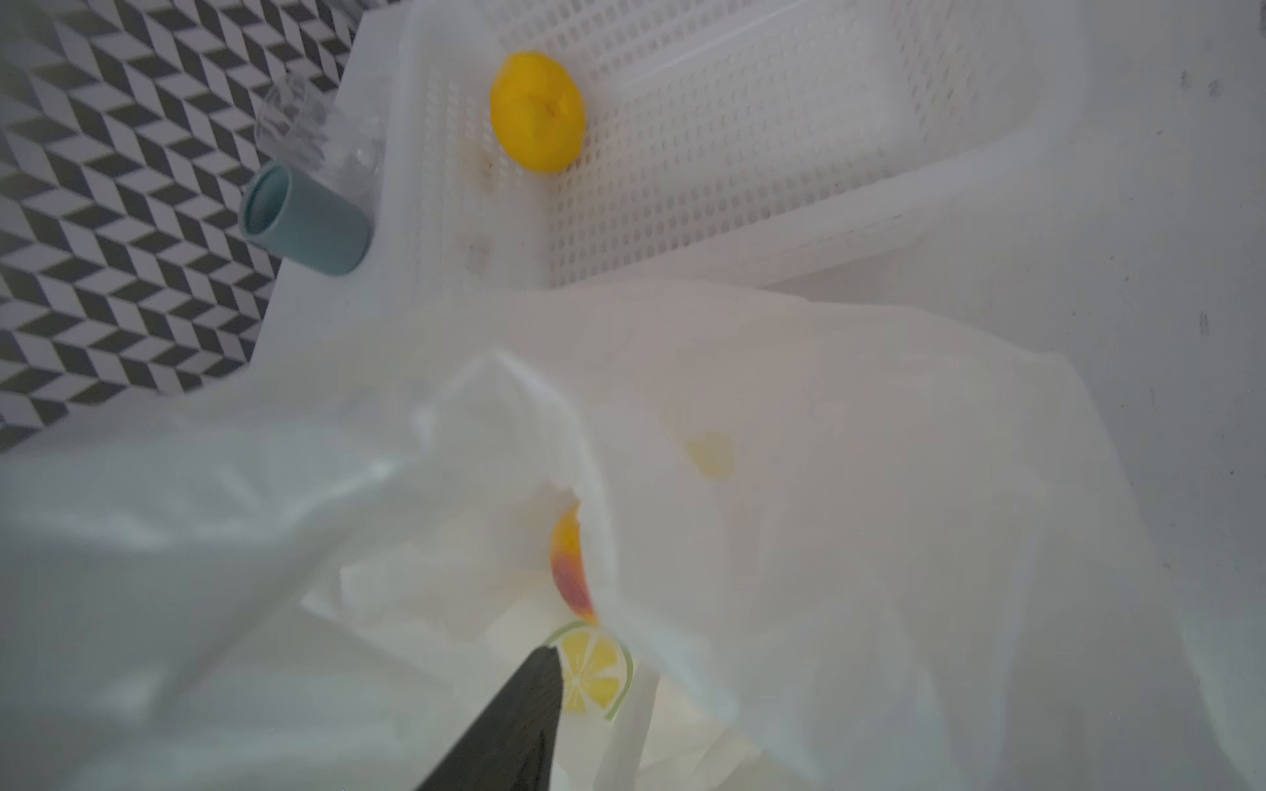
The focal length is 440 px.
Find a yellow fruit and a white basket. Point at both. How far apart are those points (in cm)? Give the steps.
Yellow fruit: at (538, 103), depth: about 33.1 cm
White basket: at (788, 127), depth: about 31.5 cm
Gap in the image plane: about 18.5 cm
Depth gap = 33.1 - 31.5 = 1.6 cm
Distance = sqrt(gap in the image plane^2 + depth gap^2) = sqrt(18.5^2 + 1.6^2) = 18.6 cm
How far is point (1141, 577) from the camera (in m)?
0.202
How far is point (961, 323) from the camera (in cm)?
24.7
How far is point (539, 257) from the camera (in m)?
0.369
